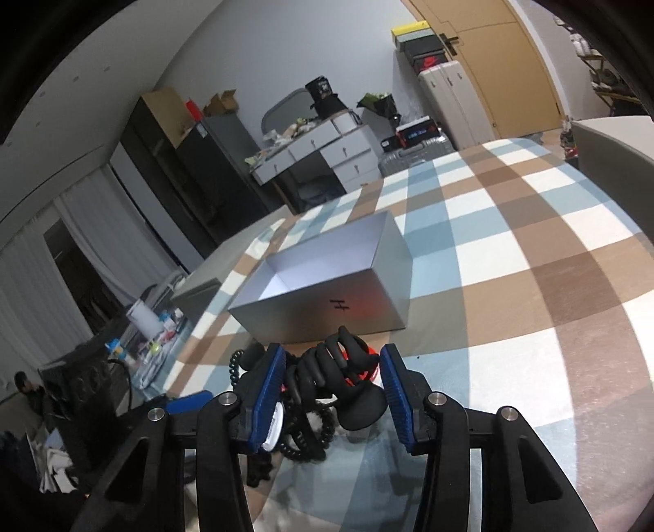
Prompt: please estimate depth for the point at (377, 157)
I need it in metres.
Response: around 1.568 metres

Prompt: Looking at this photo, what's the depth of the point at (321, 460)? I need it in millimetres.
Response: around 141 millimetres

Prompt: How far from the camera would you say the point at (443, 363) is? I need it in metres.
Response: around 0.153 metres

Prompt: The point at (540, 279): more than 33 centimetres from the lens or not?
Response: no

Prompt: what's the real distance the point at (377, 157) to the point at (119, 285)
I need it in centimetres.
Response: around 322.6 centimetres

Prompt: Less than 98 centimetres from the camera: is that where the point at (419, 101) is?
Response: no

